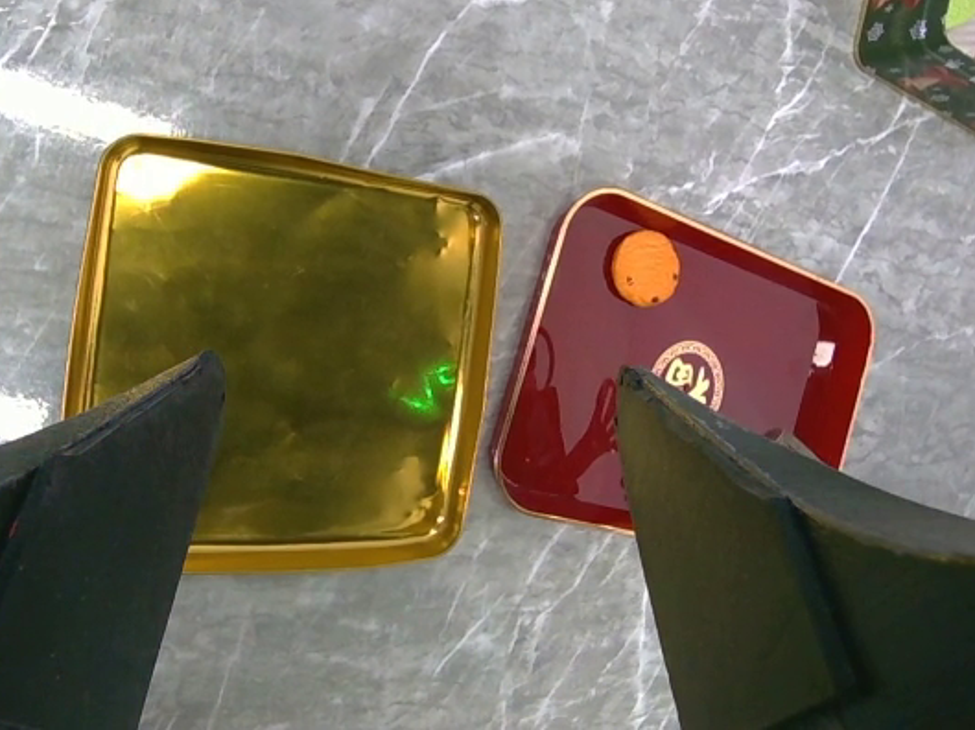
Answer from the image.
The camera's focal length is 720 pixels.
Prompt: Which way does the plain round orange cookie travel if it's shoved inward, toward the photo's middle, right or left?
Response: Left.

Prompt: After flipping this image so top swaps with bottom, is the dark-green patterned tin at pixel x=894, y=2 on the left or right?
Response: Right.

Prompt: If this photo were printed on thin paper and viewed from the front, which side would the shiny gold square tray at pixel x=281, y=343 be on, right or left?
Response: Left.

Prompt: To get the plain round orange cookie farther from the gripper, should someone slide it right or left in the camera image?
Response: Right.

